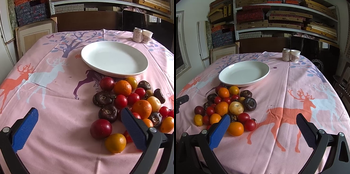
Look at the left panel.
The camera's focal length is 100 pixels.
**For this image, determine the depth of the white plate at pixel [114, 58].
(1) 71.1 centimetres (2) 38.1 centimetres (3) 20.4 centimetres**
2

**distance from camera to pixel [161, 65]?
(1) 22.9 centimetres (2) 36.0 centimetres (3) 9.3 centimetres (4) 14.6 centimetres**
2

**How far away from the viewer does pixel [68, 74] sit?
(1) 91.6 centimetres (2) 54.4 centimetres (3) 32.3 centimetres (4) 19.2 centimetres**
3

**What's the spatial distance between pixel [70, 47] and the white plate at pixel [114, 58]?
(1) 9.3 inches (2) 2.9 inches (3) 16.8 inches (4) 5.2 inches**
1

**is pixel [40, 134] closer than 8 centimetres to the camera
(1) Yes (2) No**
2

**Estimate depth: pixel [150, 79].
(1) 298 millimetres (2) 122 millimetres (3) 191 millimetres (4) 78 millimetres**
1

